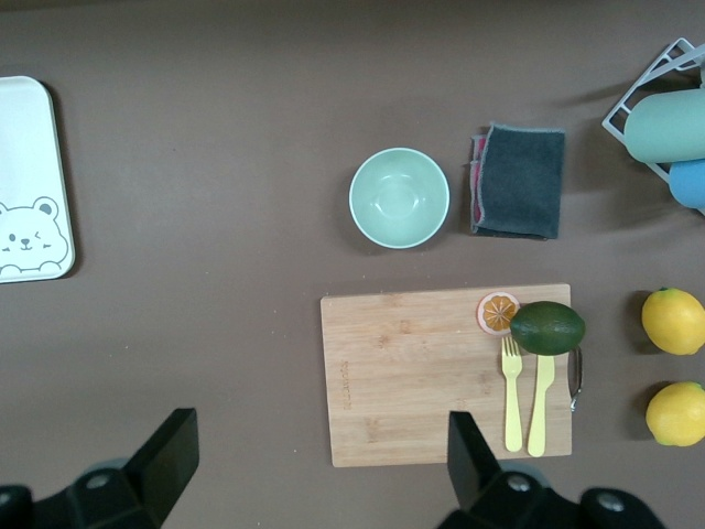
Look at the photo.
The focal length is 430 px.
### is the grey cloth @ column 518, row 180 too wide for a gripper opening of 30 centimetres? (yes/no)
no

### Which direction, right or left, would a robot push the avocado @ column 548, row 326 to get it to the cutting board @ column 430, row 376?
left

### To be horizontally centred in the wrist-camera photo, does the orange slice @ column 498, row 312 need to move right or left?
left

